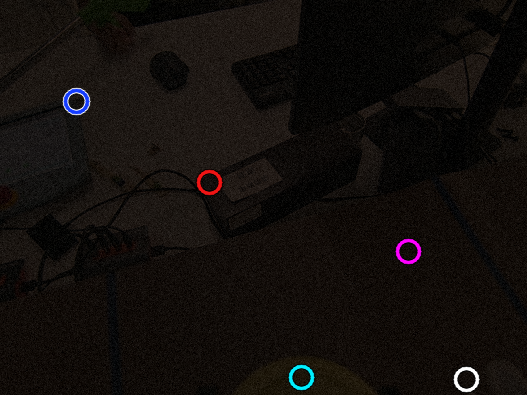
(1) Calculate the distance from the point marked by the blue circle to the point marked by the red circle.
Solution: 15.5 inches.
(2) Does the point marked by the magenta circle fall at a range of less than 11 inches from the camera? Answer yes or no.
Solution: No.
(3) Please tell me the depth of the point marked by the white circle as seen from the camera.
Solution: 13.6 inches.
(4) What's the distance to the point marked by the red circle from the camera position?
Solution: 21.1 inches.
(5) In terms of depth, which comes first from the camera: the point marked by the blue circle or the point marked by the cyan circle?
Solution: The point marked by the cyan circle.
